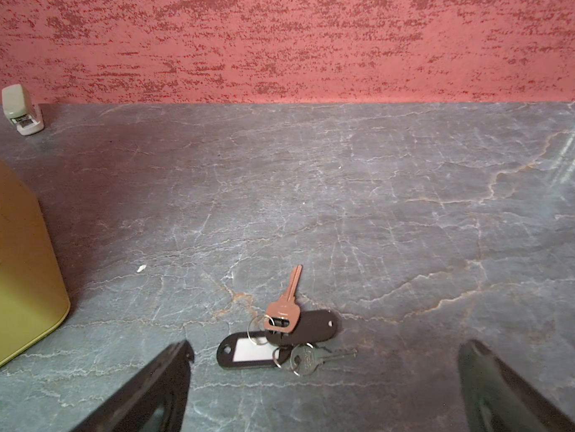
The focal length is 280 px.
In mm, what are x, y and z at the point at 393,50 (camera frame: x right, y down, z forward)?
(147, -212, 360)

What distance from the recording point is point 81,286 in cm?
25.8

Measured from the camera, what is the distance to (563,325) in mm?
168

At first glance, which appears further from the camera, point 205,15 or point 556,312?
point 205,15

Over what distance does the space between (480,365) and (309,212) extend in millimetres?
199

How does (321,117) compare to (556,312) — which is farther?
(321,117)

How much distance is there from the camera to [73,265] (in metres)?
0.274

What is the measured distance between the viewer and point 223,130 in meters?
0.390

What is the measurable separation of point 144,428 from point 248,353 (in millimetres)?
110

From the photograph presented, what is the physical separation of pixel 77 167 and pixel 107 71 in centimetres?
20.8

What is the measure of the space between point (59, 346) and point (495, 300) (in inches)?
12.17

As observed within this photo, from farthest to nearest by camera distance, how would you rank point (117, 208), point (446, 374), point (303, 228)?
point (117, 208), point (303, 228), point (446, 374)

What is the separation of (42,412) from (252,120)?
0.325 m

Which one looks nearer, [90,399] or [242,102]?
[90,399]

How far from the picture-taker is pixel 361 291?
0.209 meters

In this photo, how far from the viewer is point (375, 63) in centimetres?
37.9

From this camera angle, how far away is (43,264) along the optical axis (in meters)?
0.243

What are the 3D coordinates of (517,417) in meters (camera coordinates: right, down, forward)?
(0.055, 0.044, 0.064)

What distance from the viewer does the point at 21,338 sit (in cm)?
21.8

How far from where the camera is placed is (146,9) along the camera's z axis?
41.0cm

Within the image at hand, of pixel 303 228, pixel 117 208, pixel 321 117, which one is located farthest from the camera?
pixel 321 117

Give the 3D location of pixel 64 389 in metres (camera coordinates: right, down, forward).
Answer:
(-0.140, 0.102, 0.205)

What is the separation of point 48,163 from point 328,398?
0.434 meters
